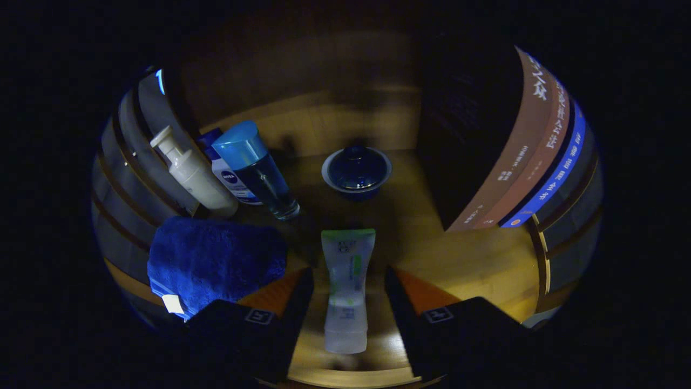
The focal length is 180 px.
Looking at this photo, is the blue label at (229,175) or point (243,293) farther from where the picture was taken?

The blue label at (229,175).

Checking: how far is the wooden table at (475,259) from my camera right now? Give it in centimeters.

14.5 cm.

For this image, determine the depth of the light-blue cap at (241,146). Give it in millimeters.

107 mm.

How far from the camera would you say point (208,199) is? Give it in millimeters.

181 mm.

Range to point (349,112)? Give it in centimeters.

20.8 cm.

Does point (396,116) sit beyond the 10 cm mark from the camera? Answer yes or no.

Yes.

